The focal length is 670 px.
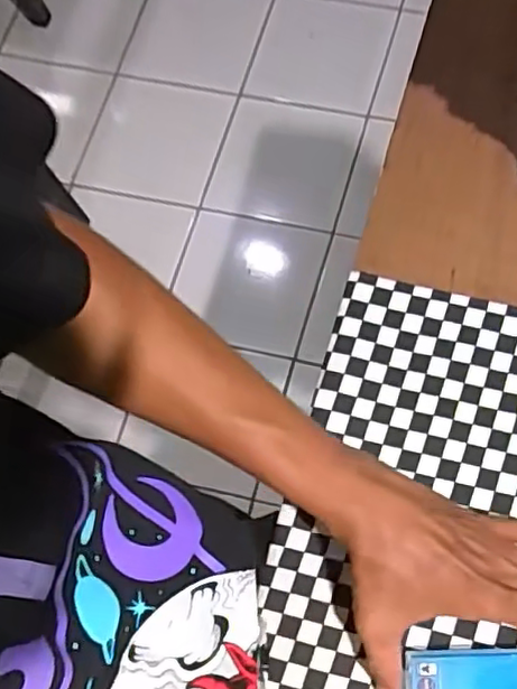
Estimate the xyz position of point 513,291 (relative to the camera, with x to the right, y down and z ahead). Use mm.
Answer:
(177, -36, 464)

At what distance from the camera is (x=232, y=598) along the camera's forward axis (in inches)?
11.76

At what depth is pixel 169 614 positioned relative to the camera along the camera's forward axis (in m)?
0.279

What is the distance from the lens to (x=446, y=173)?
521 millimetres

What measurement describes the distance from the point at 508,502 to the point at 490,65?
0.321 metres

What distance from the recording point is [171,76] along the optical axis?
6.337ft

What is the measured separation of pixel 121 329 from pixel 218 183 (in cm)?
146.9

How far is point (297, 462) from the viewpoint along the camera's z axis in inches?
14.33

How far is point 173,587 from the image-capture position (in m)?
0.284

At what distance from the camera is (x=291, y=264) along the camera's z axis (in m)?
1.672

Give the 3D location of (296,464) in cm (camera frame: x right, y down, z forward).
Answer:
(2.1, 6.6, 36.4)

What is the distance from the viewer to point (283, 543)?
1.395ft

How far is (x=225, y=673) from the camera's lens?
11.27 inches

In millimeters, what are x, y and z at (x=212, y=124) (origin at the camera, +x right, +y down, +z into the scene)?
(-84, -502, 1896)

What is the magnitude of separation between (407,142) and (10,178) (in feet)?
1.047

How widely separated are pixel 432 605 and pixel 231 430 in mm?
145
